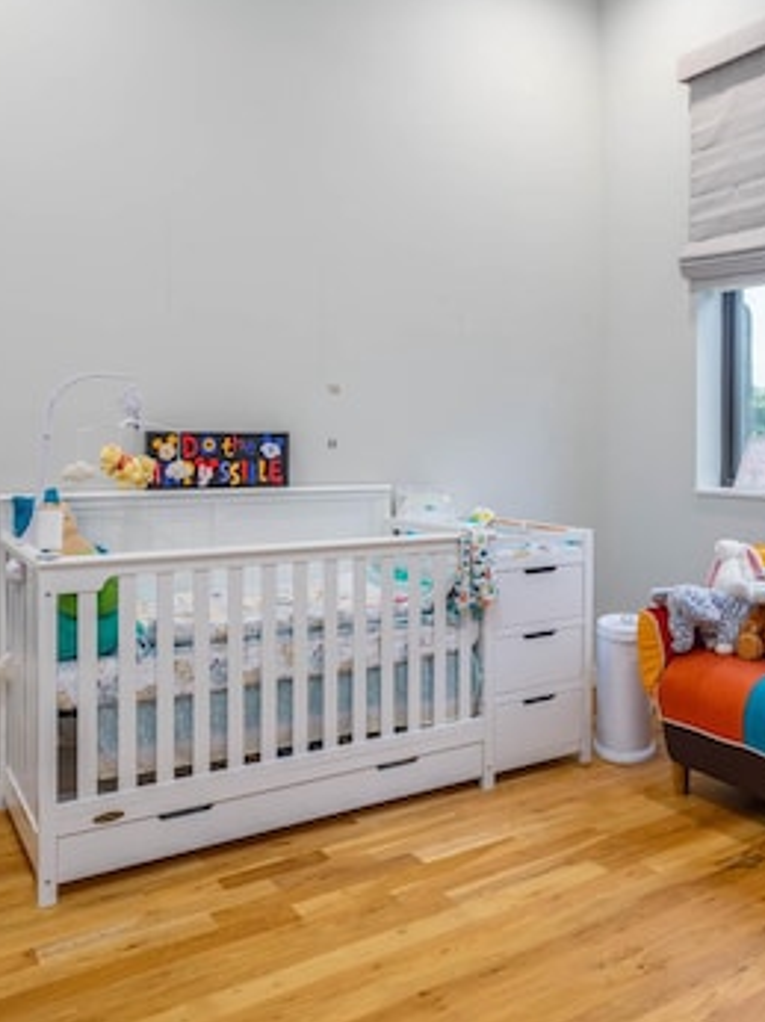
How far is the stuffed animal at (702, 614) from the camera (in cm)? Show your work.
Opposite edges: (654, 604), (753, 604)
Actual span ≈ 28.0 cm
Span in the image = 753 - 654 = 99 px
Focal length ≈ 900 px
Distance = focal length × actual span / span in the image = 900 × 28.0 / 99 = 254.5 cm
